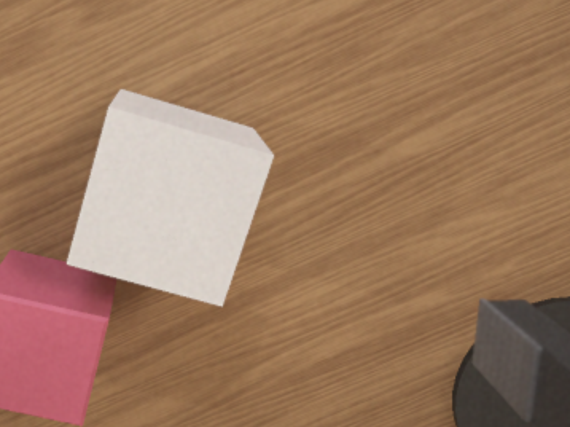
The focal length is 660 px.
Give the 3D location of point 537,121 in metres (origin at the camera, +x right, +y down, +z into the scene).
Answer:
(0.097, -0.036, 0.280)

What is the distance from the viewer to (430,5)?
26.0 centimetres

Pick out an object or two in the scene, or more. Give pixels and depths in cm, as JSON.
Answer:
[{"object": "block", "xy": [169, 198], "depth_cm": 20.9}]

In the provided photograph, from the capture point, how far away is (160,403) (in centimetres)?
28.9

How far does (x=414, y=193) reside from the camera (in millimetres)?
280

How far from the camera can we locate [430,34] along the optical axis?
0.862 feet

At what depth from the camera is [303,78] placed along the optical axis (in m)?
0.259

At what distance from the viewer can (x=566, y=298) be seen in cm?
30.3

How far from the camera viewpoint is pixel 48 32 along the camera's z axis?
9.35 inches

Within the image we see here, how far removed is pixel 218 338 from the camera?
0.285m
